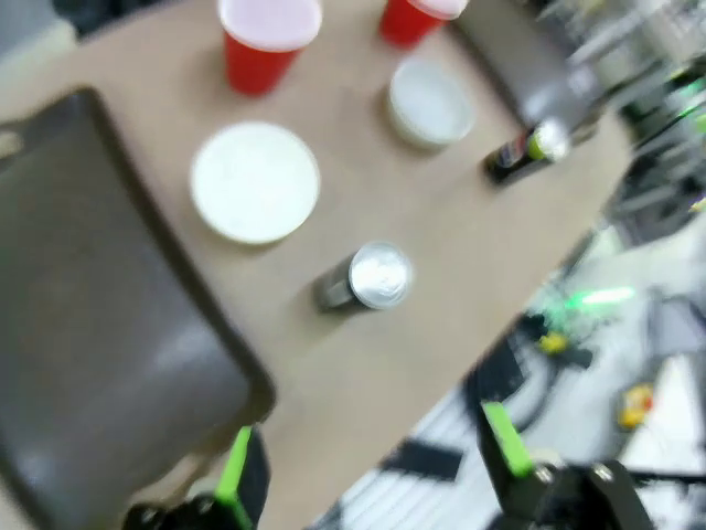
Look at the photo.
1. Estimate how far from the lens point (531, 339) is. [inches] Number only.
25.4
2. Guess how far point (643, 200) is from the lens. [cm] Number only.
143.6
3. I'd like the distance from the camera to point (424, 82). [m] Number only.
0.433
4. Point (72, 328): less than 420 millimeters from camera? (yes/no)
yes
